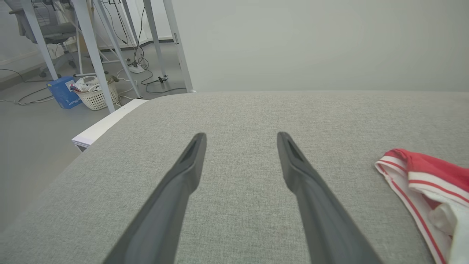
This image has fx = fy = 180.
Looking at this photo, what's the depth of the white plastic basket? 1203 mm
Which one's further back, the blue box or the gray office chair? the gray office chair
